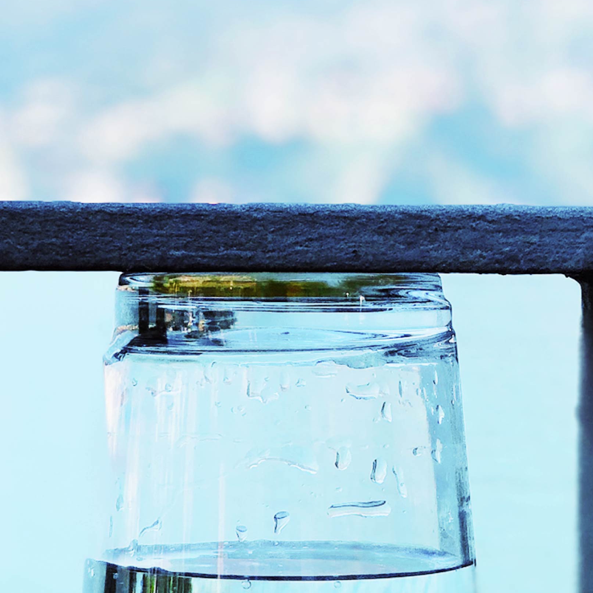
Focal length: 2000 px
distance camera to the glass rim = 39.6 centimetres
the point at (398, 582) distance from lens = 41.7 centimetres
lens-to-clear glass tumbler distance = 41.0 centimetres
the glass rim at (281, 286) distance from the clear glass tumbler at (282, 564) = 5.7 centimetres
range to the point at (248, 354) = 41.3 centimetres
